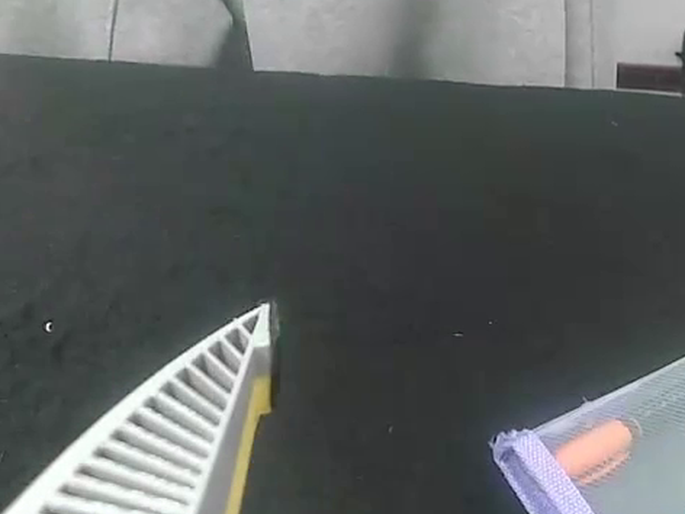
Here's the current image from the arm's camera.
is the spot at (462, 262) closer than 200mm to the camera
No
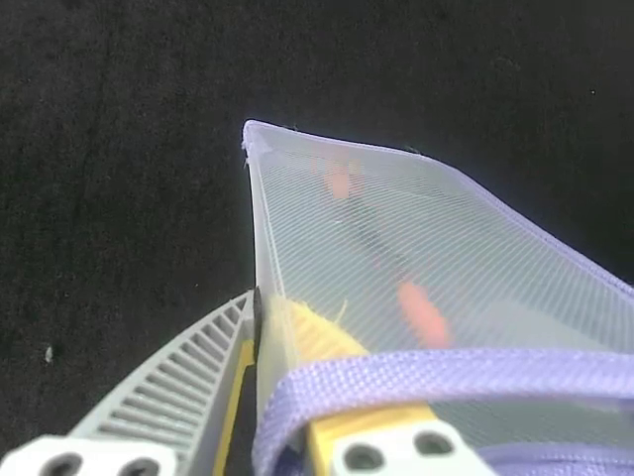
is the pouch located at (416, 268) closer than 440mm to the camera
Yes
